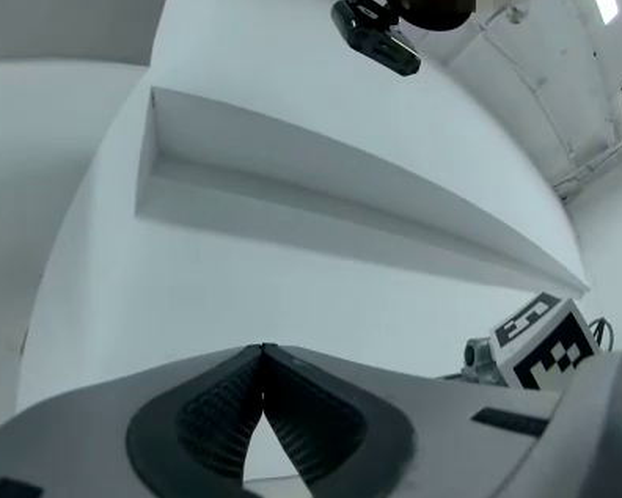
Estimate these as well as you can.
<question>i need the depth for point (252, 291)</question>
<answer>39 cm or so.</answer>
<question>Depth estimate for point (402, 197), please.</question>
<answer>56 cm or so.</answer>
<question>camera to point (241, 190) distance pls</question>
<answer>Close to 44 cm.</answer>
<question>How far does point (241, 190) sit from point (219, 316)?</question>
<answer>My estimate is 24 cm.</answer>
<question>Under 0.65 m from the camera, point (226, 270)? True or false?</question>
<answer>True.</answer>
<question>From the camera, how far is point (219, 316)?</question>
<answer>Somewhere near 35 cm.</answer>
